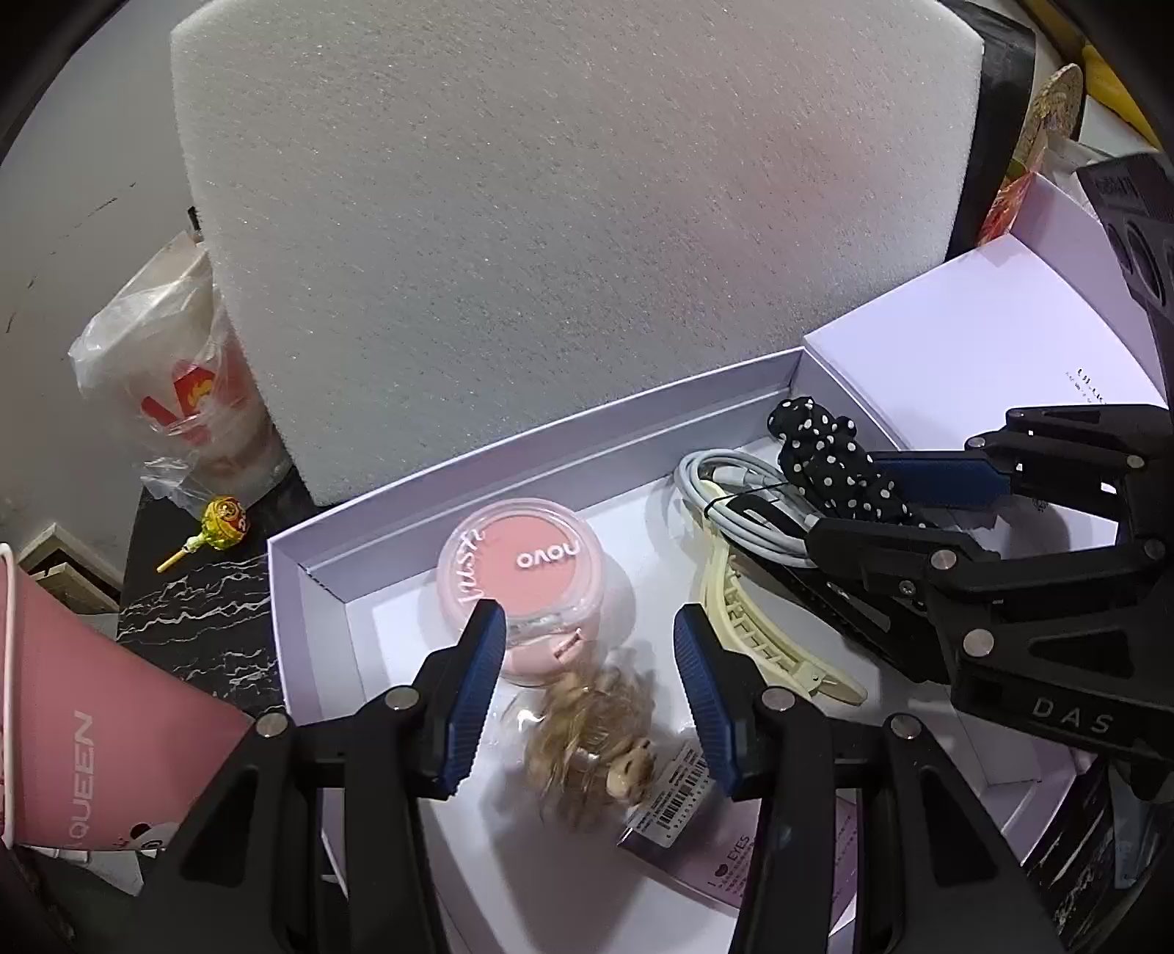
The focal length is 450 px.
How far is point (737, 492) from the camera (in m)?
0.165
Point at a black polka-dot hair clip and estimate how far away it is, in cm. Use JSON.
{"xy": [833, 472], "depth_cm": 13.7}
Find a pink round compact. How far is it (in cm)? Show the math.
Location: (527, 555)
Edges: (463, 521), (592, 645)
Apparent span = sqrt((592 - 463)^2 + (645 - 521)^2) = 179 px
Real span ≈ 6.0 cm
Distance = focal length * real span / apparent span = 450 * 6.0 / 179 = 15.1 cm
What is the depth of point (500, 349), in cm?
16.3
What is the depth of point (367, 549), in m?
0.148
